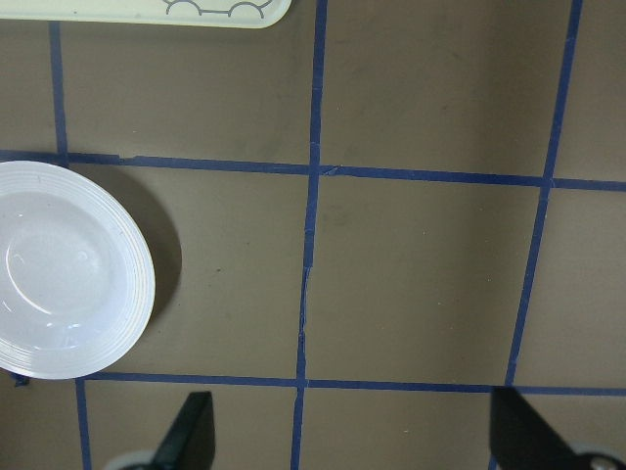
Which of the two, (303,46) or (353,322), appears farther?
(353,322)

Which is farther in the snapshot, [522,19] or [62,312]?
[62,312]

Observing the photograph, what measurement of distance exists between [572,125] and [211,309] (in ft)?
1.353

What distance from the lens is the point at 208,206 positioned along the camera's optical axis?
460 mm

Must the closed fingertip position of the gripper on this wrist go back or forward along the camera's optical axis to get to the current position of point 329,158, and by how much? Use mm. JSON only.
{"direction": "forward", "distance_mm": 290}

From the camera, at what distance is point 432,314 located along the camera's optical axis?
0.496 metres

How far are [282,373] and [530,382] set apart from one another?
0.932 feet

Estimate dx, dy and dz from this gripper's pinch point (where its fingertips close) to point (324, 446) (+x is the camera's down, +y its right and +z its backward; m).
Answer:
(0.192, -0.001, -0.375)

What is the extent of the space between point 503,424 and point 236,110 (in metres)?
0.373

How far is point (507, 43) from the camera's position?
1.401 ft

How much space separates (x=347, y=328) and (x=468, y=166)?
0.692 ft

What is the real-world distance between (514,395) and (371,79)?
35.4 cm

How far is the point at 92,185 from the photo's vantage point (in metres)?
0.417

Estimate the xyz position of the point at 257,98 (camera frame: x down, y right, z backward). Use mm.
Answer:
(-130, -55, -435)

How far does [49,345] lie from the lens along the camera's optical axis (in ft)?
1.540

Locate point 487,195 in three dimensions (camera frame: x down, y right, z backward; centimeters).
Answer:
(-4.0, 17.6, -46.3)

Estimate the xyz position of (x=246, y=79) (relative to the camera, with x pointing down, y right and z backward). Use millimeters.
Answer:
(-147, -64, -430)

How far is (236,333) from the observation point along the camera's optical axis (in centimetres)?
49.6

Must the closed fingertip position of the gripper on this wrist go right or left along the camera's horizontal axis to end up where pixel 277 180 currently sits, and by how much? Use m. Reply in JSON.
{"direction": "left", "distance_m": 0.050}

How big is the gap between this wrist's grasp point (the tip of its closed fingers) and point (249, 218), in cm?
32.2

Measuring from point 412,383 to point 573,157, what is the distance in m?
0.294

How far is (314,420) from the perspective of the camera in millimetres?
526

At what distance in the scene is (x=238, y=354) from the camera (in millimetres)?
503

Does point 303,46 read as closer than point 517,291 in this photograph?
Yes

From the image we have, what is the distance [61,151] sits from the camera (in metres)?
0.443
